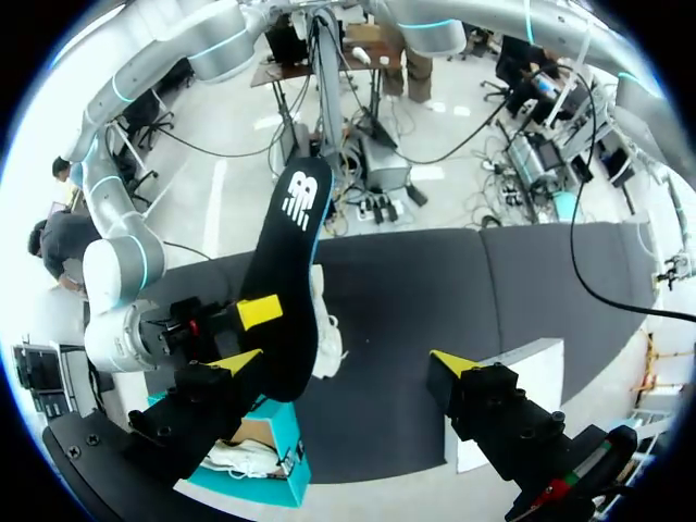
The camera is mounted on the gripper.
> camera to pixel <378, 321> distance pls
Depth: 551 mm.
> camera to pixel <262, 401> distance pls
Depth: 454 mm.
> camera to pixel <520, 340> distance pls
Depth: 518 mm.
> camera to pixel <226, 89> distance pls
Depth: 1973 mm.
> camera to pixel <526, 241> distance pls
Depth: 586 mm.
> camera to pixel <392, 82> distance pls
Depth: 1496 mm.
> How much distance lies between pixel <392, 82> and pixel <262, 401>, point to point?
About 2267 mm.
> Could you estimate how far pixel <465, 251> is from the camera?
About 585 mm.
